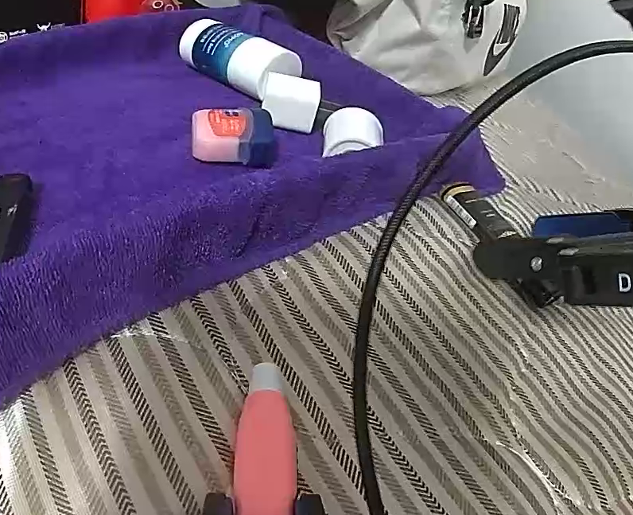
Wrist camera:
Please report the distance between the lens and the purple terry towel seen at <108, 247>. Measure in cm. Return JSON. -> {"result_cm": 12.7}
Is the striped bed cover seen at <545, 469> more in the foreground than pixel <514, 275>? Return JSON. -> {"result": true}
ok so pixel <285, 244> and pixel <384, 110>, which one is further away from the camera in this shot
Return JSON. -> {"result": "pixel <384, 110>"}
Let me know the depth of pixel <475, 20>. Measure in cm. Return JSON. -> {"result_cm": 34.2}
Is the camera closer to pixel <77, 198> than to pixel <588, 208>? Return JSON. -> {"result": true}
How far is pixel <531, 462> from where the picture was taken in cm? Return JSON. -> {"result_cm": 14.8}
Distance, the purple terry towel seen at <108, 247> to the striped bed cover seen at <545, 469> in cm? Return JSON. -> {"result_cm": 16.0}
